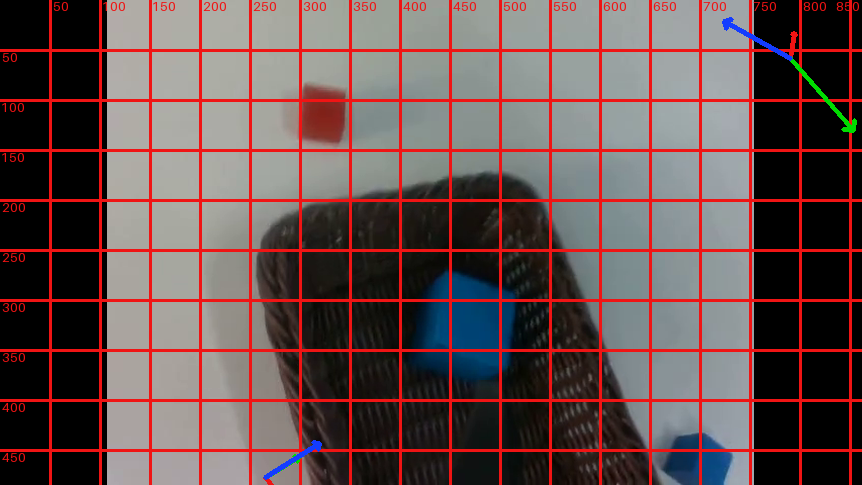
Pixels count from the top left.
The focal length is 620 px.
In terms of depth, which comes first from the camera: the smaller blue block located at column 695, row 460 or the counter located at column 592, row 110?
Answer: smaller blue block
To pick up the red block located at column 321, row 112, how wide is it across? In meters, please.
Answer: 0.031
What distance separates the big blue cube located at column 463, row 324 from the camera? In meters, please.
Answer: 0.364
